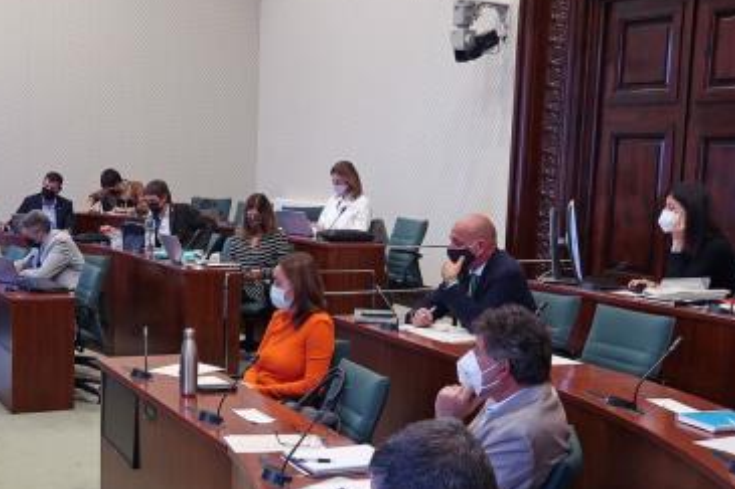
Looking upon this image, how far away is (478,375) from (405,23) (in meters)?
7.09

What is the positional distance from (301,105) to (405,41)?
2.06 meters

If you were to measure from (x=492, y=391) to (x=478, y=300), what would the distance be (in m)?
2.12

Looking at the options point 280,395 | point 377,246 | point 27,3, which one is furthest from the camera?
point 27,3

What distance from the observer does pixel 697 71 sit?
24.2ft

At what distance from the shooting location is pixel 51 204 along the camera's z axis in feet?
31.6

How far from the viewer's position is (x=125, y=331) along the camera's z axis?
26.2ft

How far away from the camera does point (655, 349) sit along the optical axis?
4608mm

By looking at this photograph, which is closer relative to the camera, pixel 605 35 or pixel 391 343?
pixel 391 343

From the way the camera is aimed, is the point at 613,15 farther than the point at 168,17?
No

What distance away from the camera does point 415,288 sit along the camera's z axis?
326 inches

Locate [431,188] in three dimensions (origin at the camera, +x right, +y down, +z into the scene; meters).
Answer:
(0.53, -0.46, 9.30)

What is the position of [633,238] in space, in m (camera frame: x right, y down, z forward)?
(1.85, -0.03, 7.91)

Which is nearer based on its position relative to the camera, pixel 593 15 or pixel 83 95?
pixel 593 15

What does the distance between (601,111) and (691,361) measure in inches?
133

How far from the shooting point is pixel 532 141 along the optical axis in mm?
8275

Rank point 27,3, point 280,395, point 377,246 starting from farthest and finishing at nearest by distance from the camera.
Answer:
point 27,3
point 377,246
point 280,395

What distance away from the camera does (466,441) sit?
167cm

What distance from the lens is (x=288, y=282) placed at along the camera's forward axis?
440 cm

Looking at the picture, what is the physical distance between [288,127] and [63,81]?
239 cm

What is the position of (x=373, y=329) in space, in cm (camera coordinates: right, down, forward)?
(3, 41, 531)

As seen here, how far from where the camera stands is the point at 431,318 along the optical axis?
5.35m

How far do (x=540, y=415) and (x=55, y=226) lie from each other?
7.31 meters
